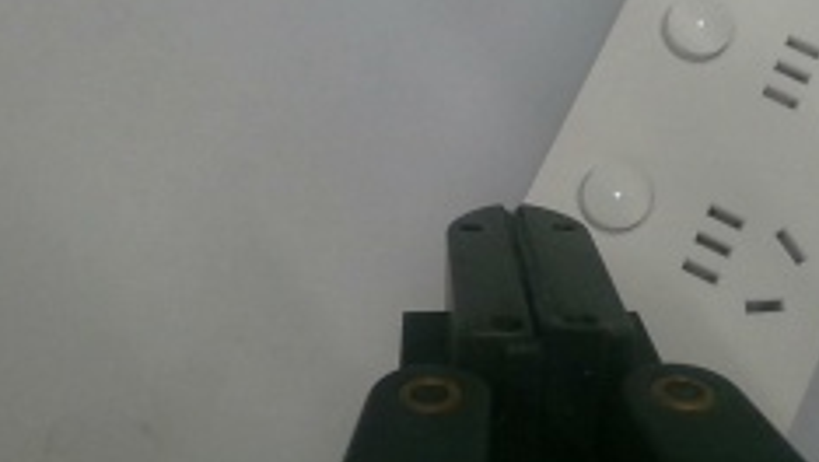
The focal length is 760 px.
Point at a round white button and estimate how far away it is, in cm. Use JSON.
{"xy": [617, 194], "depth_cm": 15.9}
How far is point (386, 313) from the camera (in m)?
0.19
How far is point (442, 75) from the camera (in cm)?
20.0
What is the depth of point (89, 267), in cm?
19.1
